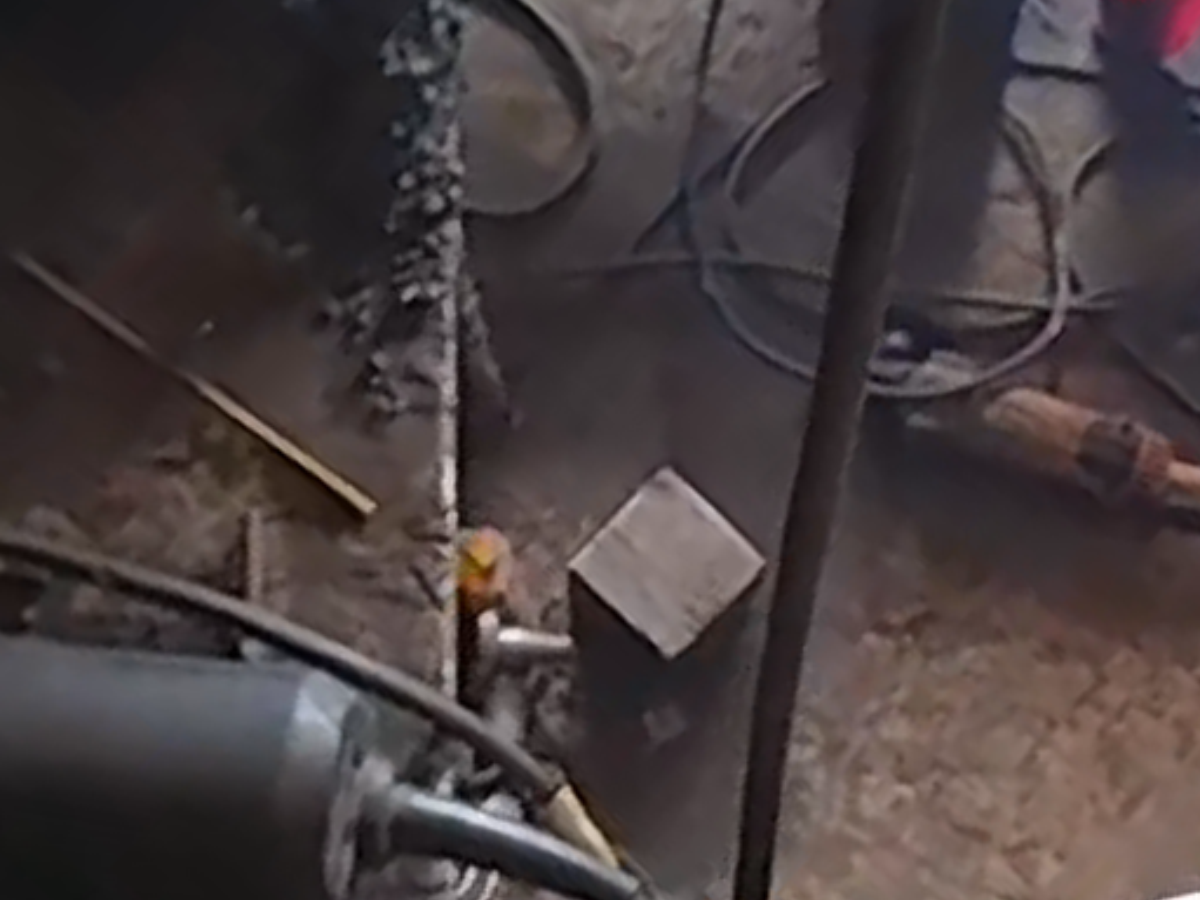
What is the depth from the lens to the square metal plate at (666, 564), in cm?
130.6
